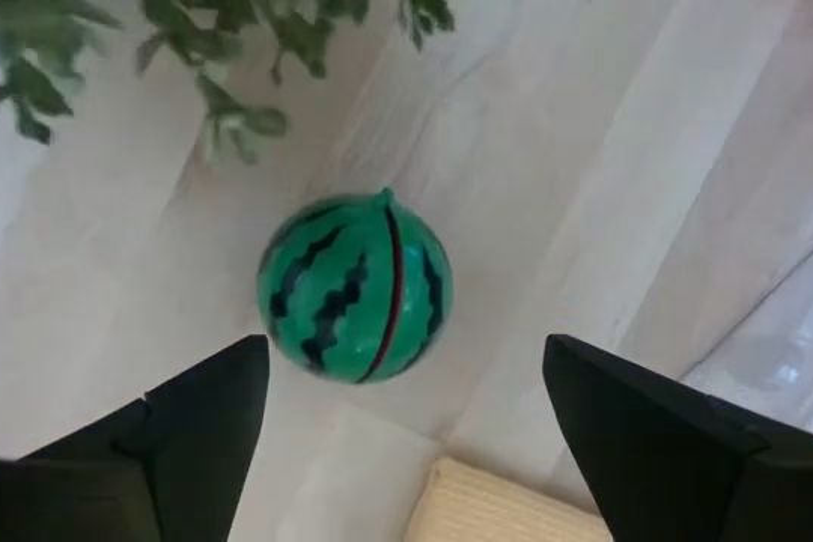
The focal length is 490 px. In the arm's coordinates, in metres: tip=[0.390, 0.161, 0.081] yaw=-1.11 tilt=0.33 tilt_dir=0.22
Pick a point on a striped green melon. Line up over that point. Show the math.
Striped green melon: pixel (356, 286)
Spot straight below the gripper: (394, 339)
Gap right in the picture: about -0.010 m
Gap up in the picture: about 0.015 m
Picture right, in the arm's axes = (cos(yaw), sin(yaw)) = (cos(-1.11), sin(-1.11)) = (0.445, -0.896)
Picture up, in the arm's axes = (-sin(yaw), cos(yaw)) = (0.896, 0.445)
Move = gap right * picture right + gap up * picture up = -0.010 * (0.445, -0.896) + 0.015 * (0.896, 0.445) = (0.009, 0.016) m
Target = tip + move = (0.390, 0.161) + (0.009, 0.016) = (0.399, 0.177) m
Length of the move = sqrt(0.009^2 + 0.016^2) = 0.018 m
Lined up to begin with (within 0.02 m)? 0.018 < 0.02, so yes
